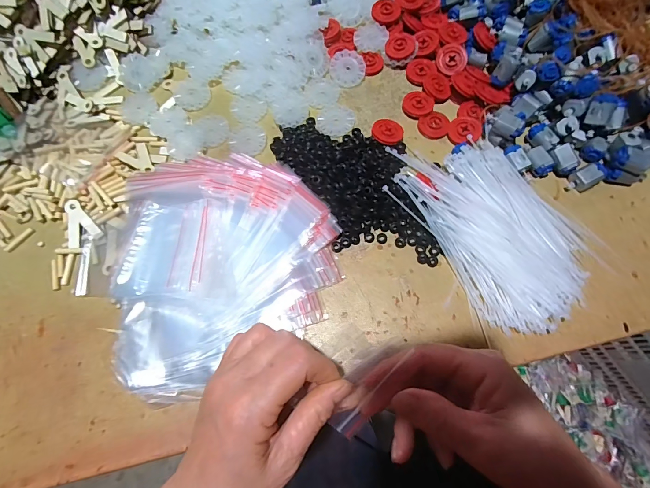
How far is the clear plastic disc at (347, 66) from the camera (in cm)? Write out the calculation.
Edge pixels: (346, 49), (346, 88)
Physical size ≈ 4.4 cm
Size in the image = 88 − 49 = 39 px
Focal length ≈ 330 px
Depth = focal length × physical size ÷ size in the image = 330 × 4.4 ÷ 39 = 37.2 cm
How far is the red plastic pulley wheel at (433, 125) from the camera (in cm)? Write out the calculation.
Edge pixels: (417, 125), (448, 125)
Physical size ≈ 3.3 cm
Size in the image = 448 − 417 = 31 px
Depth = focal length × physical size ÷ size in the image = 330 × 3.3 ÷ 31 = 35.1 cm
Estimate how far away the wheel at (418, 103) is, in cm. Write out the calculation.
Edge pixels: (401, 104), (434, 104)
Physical size ≈ 3.5 cm
Size in the image = 434 − 401 = 33 px
Depth = focal length × physical size ÷ size in the image = 330 × 3.5 ÷ 33 = 35.0 cm
